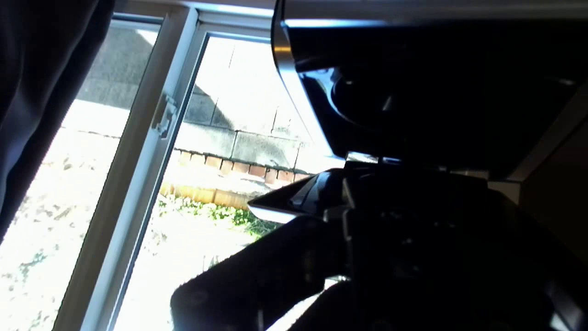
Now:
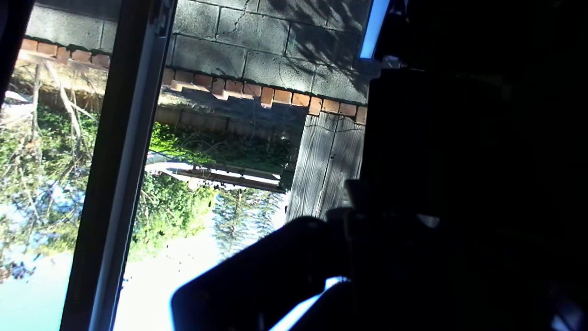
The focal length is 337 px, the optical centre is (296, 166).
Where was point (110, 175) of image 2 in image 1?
[94, 268]
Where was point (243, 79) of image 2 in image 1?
[294, 170]
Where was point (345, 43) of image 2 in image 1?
hidden
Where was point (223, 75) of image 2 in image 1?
[275, 166]
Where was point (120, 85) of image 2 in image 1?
[117, 181]
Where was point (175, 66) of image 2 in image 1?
[233, 159]
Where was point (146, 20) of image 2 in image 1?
[149, 125]
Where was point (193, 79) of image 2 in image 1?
[248, 170]
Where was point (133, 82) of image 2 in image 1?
[130, 179]
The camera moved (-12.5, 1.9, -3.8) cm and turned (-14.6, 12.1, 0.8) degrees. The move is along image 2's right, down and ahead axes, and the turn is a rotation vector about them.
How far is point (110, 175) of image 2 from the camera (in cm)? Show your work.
In image 1: (94, 268)
Lens distortion: small
Without the rotation = (94, 268) rotated by (14.6, -12.1, -0.8) degrees = (-4, 192)
Parallax in x = -4 - 110 = -114 px
Pixels from centre = -4 - 296 = -300 px
Depth = (focal length * move right - pixels from centre * move ahead) / parallax = (337 * (-12.5) - (-300) * (-3.8)) / (-114) = (-4212.5 - 1140) / (-114) = -5352.5 / (-114) = 47.0 cm
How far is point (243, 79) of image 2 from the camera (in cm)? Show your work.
In image 1: (294, 170)
Lens distortion: small
Without the rotation = (294, 170) rotated by (14.6, -12.1, -0.8) degrees = (220, 82)
Parallax in x = 220 - 243 = -23 px
Pixels from centre = 220 - 296 = -76 px
Depth = (focal length * move right - pixels from centre * move ahead) / parallax = (337 * (-12.5) - (-76) * (-3.8)) / (-23) = (-4212.5 - 288.8) / (-23) = -4501.3 / (-23) = 195.7 cm
